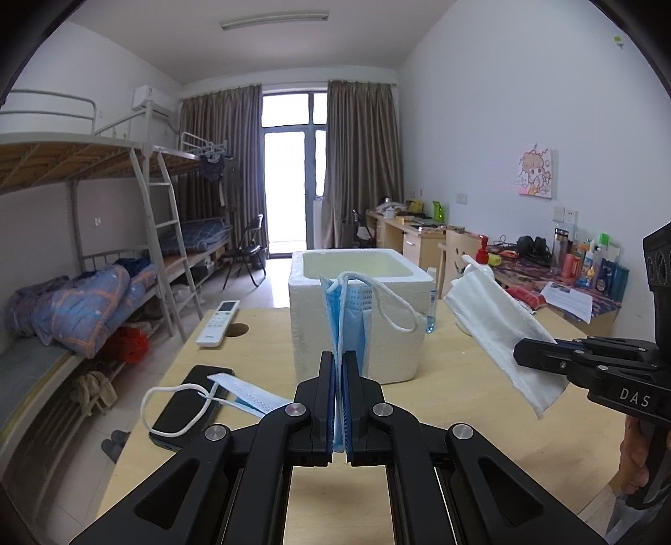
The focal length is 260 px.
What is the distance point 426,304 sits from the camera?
1.023 feet

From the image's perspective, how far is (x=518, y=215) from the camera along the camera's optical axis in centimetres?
128.8

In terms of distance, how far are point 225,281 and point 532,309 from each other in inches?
112.45

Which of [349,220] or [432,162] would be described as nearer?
[432,162]

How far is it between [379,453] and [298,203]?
384.8 centimetres

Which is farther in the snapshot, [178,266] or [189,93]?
[189,93]

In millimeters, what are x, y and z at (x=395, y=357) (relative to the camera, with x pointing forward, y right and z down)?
(336, 78, 89)

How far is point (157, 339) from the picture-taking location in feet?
5.43

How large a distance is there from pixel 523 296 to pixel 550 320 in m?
0.11

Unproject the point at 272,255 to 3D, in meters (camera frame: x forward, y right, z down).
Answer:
(3.822, -0.991, -0.550)

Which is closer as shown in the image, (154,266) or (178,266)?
(154,266)

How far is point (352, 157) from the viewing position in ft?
10.64

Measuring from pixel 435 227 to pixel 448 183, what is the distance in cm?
74.7

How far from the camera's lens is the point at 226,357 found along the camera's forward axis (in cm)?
40.8

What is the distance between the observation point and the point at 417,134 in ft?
8.71

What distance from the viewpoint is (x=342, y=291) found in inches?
4.68

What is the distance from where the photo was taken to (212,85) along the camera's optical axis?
260.4cm

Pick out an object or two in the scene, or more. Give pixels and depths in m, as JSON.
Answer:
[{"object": "remote", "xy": [218, 323], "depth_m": 0.483}, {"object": "phone", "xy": [184, 413], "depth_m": 0.266}, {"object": "folded blue mask", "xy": [350, 323], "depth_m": 0.124}, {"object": "wooden table", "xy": [440, 403], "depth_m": 0.311}]
